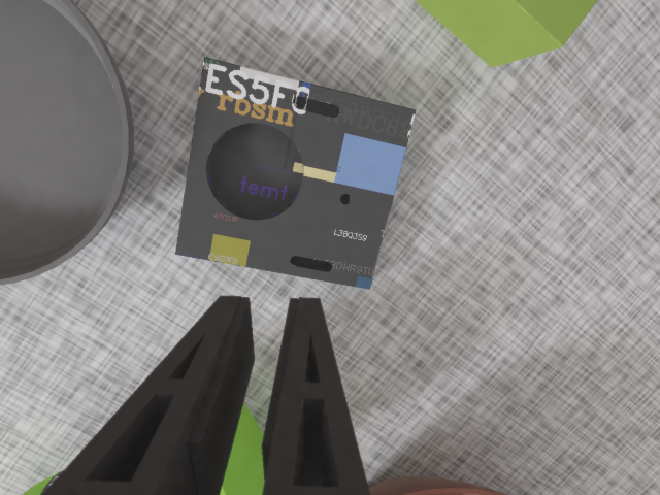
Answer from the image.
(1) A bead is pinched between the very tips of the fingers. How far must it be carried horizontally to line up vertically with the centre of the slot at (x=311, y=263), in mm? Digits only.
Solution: 25
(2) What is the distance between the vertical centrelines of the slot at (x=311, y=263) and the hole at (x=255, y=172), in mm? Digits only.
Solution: 50
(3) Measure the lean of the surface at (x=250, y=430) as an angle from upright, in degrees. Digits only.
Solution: 0
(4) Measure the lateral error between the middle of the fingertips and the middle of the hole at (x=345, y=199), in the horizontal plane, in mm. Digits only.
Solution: 33
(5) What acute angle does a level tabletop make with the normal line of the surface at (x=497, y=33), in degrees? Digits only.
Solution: 0
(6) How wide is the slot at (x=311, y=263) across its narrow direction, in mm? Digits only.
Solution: 5
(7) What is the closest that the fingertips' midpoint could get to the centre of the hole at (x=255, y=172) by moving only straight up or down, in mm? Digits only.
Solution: 26
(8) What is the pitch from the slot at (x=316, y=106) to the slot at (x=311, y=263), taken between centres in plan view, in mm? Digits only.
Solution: 73
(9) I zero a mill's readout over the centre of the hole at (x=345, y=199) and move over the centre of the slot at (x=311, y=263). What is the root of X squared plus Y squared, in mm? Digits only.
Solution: 35
